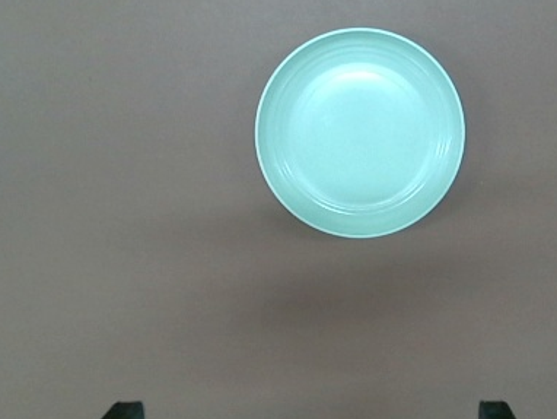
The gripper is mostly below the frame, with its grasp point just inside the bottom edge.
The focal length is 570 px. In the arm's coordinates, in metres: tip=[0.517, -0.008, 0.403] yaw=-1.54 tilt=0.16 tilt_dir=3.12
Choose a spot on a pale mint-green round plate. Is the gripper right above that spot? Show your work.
Pale mint-green round plate: pixel (359, 113)
Where the gripper would land: (340, 162)
Gap right in the image ≈ 0.019 m
Gap up in the image ≈ 0.047 m
Image right, in the arm's axes = (cos(yaw), sin(yaw)) = (cos(-1.54), sin(-1.54)) = (0.031, -1.000)
Image up, in the arm's axes = (-sin(yaw), cos(yaw)) = (1.000, 0.031)
Move = gap right · image right + gap up · image up = 0.019 · (0.031, -1.000) + 0.047 · (1.000, 0.031) = (0.048, -0.018) m
Target = tip + move = (0.517, -0.008) + (0.048, -0.018) = (0.565, -0.026) m
Distance to move = √(0.048² + (-0.018)²) = 0.051 m
Lined up (within 0.02 m)? 0.051 ≥ 0.02, so no
